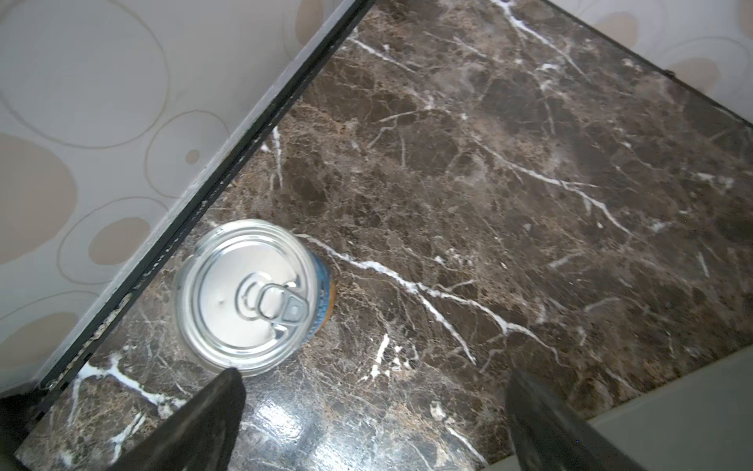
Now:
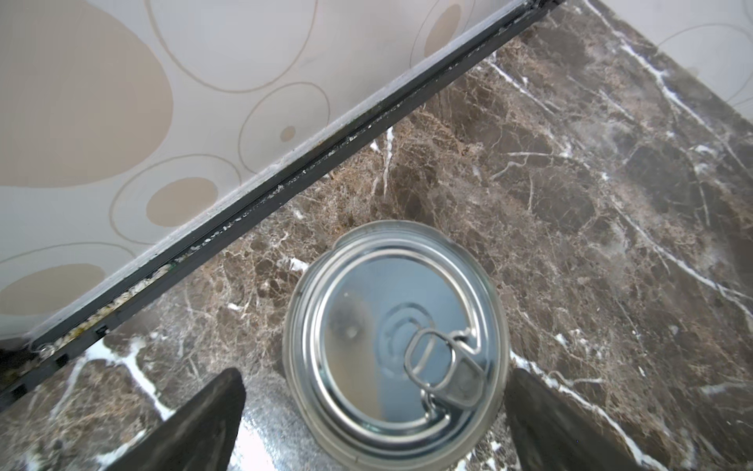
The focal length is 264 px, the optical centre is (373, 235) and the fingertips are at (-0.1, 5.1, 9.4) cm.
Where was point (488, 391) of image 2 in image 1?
[311, 310]
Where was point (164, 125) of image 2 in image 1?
[71, 190]
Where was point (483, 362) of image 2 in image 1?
[306, 293]
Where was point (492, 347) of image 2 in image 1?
[311, 281]
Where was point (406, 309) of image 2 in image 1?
[251, 278]
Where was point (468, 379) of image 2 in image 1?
[297, 306]
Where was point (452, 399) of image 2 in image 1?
[288, 321]
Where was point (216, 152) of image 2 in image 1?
[130, 193]
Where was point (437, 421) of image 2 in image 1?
[280, 336]
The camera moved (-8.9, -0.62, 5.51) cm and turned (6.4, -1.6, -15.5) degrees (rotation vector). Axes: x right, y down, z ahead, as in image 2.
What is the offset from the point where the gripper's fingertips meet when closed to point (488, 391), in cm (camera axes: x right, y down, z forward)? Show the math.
In image 1: (311, 310)
Lens distortion: small
With the camera's turn undone = (311, 310) rotated by (-6.4, 1.6, 15.5) degrees = (294, 323)
Disparity in x = 294 - 488 = -194 px
Pixels from centre = 294 - 373 = -79 px
Depth = (focal length × move right - pixels from centre × move ahead) / disparity = (264 × (-8.9) - (-79) × 5.51) / (-194) = (-2349.6 - (-435.29)) / (-194) = -1914.31 / (-194) = 9.9 cm
Right of the camera ≈ 4.4 cm
Down from the camera ≈ 5.5 cm
Offset = (right, down, depth) - fingertips = (4.4, 5.5, 9.9) - (-0.1, 5.1, 9.4) = (4.5, 0.4, 0.5) cm
Is that point where the fingertips would close? maybe
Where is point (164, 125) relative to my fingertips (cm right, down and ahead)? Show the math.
In image 1: (71, 190)
Lens distortion: small
With the camera's turn undone = (71, 190) rotated by (-6.4, 1.6, 15.5) degrees = (113, 147)
Disparity in x = 113 - 164 = -51 px
Pixels from centre = 113 - 373 = -260 px
Depth = (focal length × move right - pixels from centre × move ahead) / disparity = (264 × (-8.9) - (-260) × 5.51) / (-51) = (-2349.6 - (-1432.6)) / (-51) = -917 / (-51) = 18.0 cm
Right of the camera ≈ -14.2 cm
Down from the camera ≈ -7.1 cm
Offset = (right, down, depth) - fingertips = (-14.2, -7.1, 18.0) - (-0.1, 5.1, 9.4) = (-14.1, -12.2, 8.6) cm
Is that point where the fingertips would close? no
